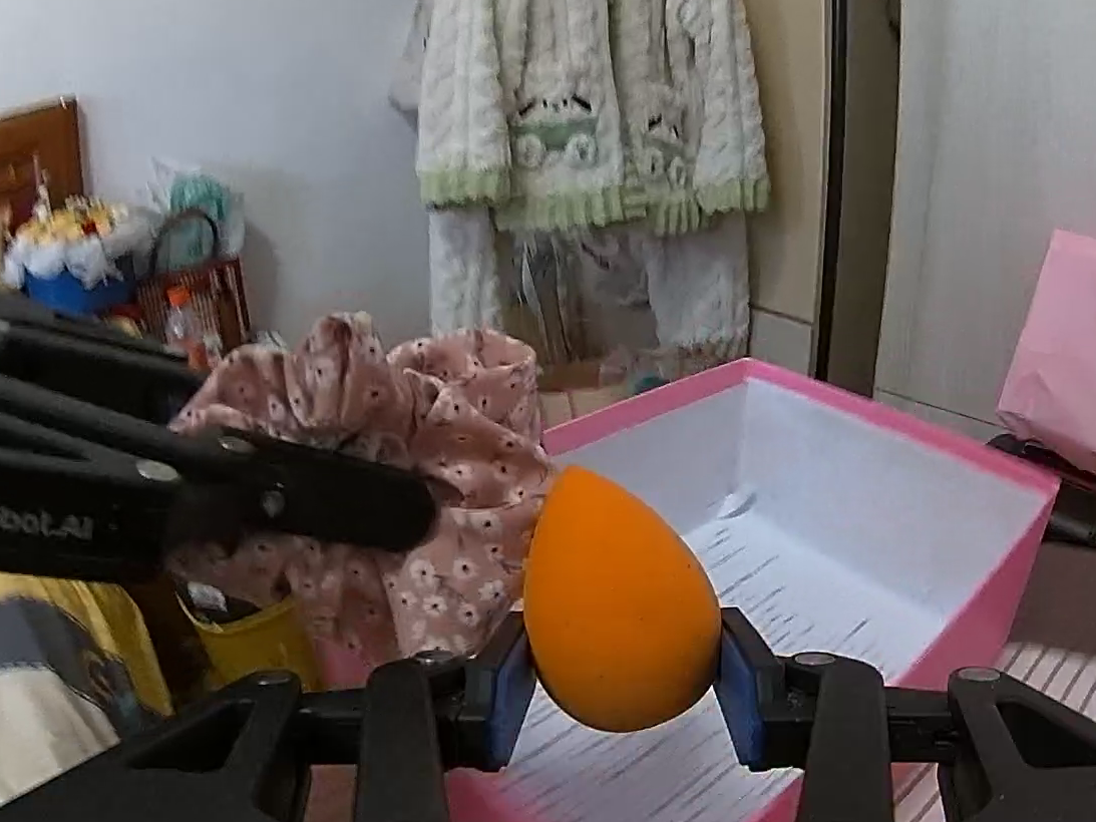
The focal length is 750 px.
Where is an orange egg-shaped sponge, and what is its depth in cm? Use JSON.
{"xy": [619, 600], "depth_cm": 11.7}
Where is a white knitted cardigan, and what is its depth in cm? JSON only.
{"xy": [591, 66], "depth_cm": 81.8}
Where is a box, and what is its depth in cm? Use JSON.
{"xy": [858, 528], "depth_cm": 36.1}
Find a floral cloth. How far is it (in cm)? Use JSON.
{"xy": [446, 410], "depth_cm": 17.6}
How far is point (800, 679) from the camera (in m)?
0.10
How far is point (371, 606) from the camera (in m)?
0.17
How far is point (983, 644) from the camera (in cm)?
26.2
